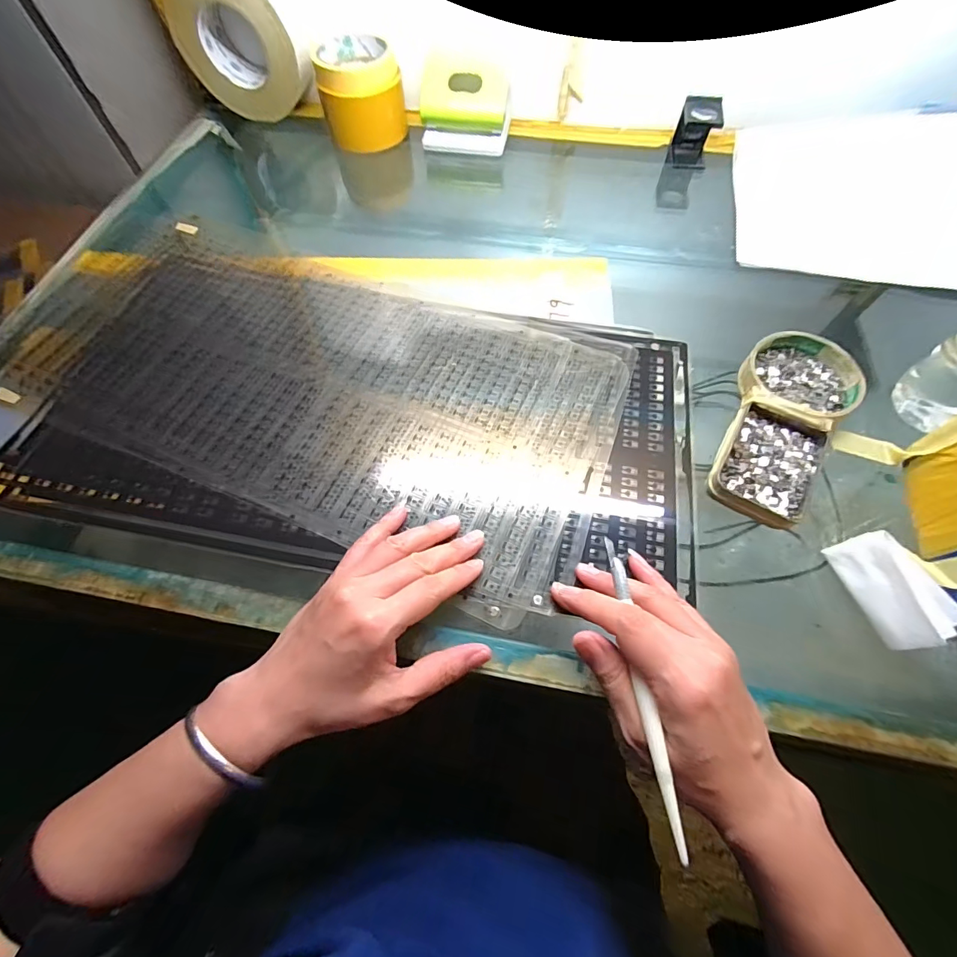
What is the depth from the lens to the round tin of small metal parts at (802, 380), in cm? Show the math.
Opposite edges: (741, 364), (866, 394)
Physical size across the line of sight ≈ 10.2 cm
Size in pixels = √((866 - 741)² + (394 - 364)²) = 129 px
Focal length ≈ 430 px
Depth = focal length · physical size / size in pixels = 430 · 10.2 / 129 = 34.0 cm
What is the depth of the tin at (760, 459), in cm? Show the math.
Opposite edges: (785, 418), (746, 517)
Physical size across the line of sight ≈ 7.8 cm
Size in pixels = √((785 - 746)² + (517 - 418)²) = 106 px
Depth = focal length · physical size / size in pixels = 430 · 7.8 / 106 = 31.6 cm
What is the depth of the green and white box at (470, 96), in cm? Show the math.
Opposite edges: (464, 50), (464, 155)
Physical size across the line of sight ≈ 12.3 cm
Size in pixels = 155 - 50 = 105 px
Depth = focal length · physical size / size in pixels = 430 · 12.3 / 105 = 50.4 cm
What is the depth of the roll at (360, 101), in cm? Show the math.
Opposite edges: (359, 34), (359, 154)
Physical size across the line of sight ≈ 14.4 cm
Size in pixels = 154 - 34 = 120 px
Depth = focal length · physical size / size in pixels = 430 · 14.4 / 120 = 51.6 cm
